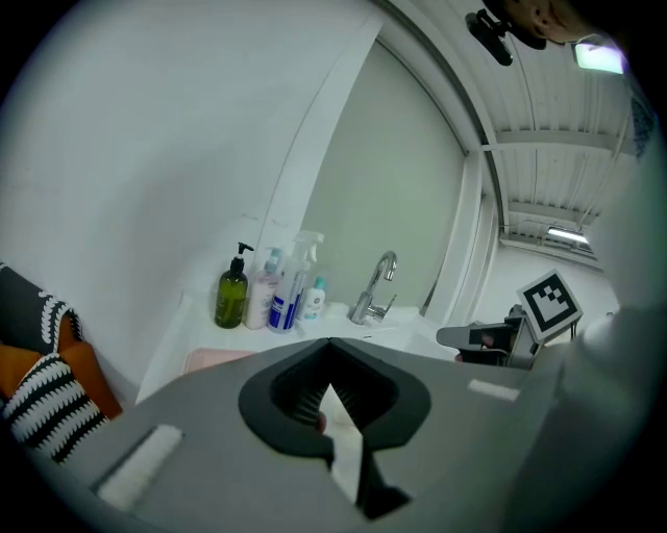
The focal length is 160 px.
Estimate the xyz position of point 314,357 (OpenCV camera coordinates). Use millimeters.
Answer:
(-10, 56, 85)

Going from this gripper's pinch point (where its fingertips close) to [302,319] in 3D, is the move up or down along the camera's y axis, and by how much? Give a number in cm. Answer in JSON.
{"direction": "down", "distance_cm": 9.6}

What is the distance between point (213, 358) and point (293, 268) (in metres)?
0.222

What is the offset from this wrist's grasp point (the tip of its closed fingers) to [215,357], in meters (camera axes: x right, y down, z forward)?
(-0.195, 0.098, 0.087)

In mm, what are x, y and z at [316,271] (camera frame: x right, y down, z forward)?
(-64, 31, 664)

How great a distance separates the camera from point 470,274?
5.140 feet

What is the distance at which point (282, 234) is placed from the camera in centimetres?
39.1

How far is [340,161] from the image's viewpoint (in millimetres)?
601

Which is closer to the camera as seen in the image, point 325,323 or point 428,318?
point 325,323

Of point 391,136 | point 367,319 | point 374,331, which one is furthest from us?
point 391,136

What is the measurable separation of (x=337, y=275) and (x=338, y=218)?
26.2 cm

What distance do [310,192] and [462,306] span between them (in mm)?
2391

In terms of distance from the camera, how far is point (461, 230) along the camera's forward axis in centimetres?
138.7

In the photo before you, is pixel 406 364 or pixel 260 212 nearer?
pixel 406 364

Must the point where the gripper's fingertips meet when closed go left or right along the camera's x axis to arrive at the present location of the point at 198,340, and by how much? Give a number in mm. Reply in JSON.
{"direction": "left", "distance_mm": 249}

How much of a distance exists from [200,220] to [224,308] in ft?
0.677

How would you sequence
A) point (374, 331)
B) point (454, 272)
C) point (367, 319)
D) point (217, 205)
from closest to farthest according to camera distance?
point (217, 205), point (374, 331), point (367, 319), point (454, 272)

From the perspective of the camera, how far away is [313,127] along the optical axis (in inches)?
13.97

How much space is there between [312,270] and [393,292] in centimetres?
67.3

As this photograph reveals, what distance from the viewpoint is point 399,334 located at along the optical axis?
573mm

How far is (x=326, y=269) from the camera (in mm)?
691

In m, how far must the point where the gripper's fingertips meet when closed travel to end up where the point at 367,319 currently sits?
0.490

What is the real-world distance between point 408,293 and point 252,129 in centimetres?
133.0

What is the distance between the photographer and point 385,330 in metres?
0.527

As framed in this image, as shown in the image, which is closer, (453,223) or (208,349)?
(208,349)

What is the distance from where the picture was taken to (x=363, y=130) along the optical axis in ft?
2.020

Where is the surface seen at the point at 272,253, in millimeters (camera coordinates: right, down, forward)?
(-124, -22, 319)
